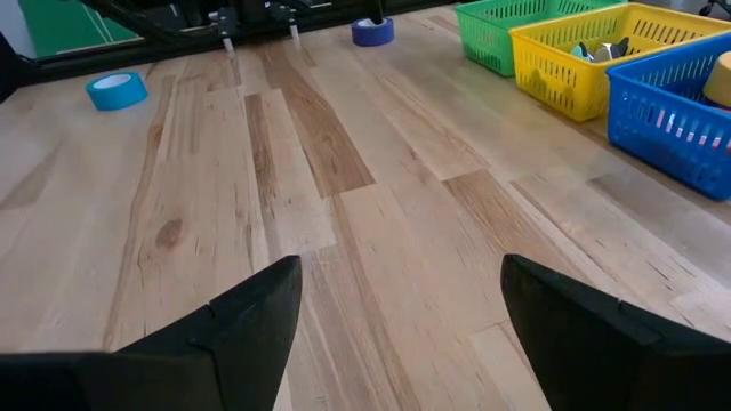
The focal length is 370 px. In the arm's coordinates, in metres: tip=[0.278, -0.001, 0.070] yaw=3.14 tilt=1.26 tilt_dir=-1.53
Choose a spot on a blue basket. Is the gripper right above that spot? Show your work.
Blue basket: pixel (668, 129)
Going straight down, the gripper lands at: (422, 396)
Offset right in the picture: about 0.178 m
Offset up in the picture: about 0.144 m
Picture right, in the arm's axes = (cos(yaw), sin(yaw)) = (cos(3.14), sin(3.14)) = (-1.000, 0.002)
Picture up, in the arm's axes = (-sin(yaw), cos(yaw)) = (-0.002, -1.000)
Move = offset right * picture right + offset up * picture up = 0.178 * (-1.000, 0.002) + 0.144 * (-0.002, -1.000) = (-0.178, -0.144) m
Target = tip + move = (0.278, -0.001) + (-0.178, -0.144) = (0.100, -0.145) m
Distance to move = sqrt((-0.178)^2 + (-0.144)^2) = 0.229 m
Lined up (within 0.02 m)? 0.229 >= 0.02, so no
